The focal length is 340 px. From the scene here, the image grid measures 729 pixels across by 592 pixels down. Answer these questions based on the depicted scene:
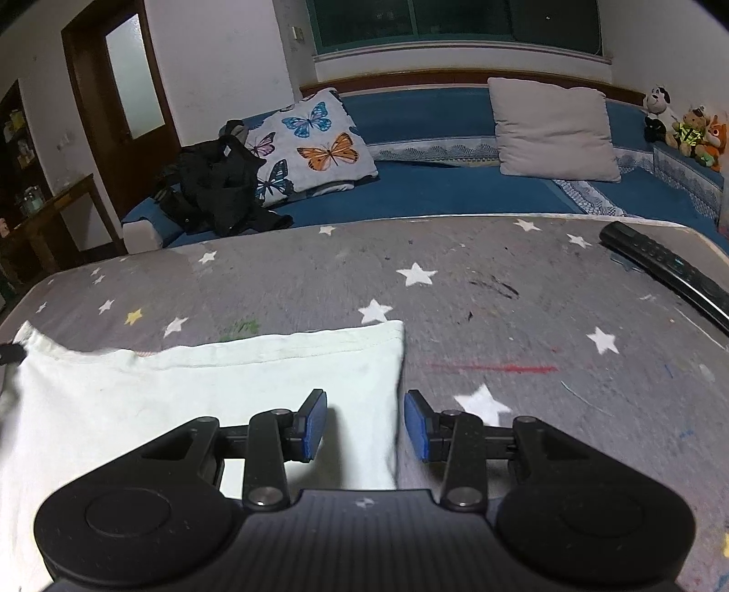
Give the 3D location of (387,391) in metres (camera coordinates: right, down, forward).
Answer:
(0.012, 0.040, 0.179)

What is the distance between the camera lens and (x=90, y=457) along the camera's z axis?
6.57 inches

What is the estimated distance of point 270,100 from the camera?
1.521 metres

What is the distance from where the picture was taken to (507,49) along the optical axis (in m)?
1.499

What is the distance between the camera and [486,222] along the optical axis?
31.2 cm

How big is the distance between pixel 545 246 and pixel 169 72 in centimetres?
219.0

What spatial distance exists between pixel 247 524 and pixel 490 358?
0.171m

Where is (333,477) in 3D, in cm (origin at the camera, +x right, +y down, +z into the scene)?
(-1.5, 7.6, 14.7)

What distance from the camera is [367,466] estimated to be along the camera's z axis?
0.147m

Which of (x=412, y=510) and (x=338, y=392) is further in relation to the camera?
(x=338, y=392)

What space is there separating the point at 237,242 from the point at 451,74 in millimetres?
1864

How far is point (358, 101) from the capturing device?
1353 millimetres

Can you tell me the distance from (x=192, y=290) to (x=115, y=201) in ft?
8.535

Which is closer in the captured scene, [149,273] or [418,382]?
[418,382]

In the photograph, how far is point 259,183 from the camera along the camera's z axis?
4.142 ft

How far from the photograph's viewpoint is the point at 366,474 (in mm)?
145

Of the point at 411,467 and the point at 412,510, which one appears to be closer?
the point at 412,510

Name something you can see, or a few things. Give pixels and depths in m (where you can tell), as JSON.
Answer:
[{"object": "tablecloth", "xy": [524, 328], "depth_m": 0.203}, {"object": "black remote control", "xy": [661, 269]}, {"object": "garment", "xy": [205, 387], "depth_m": 0.206}]
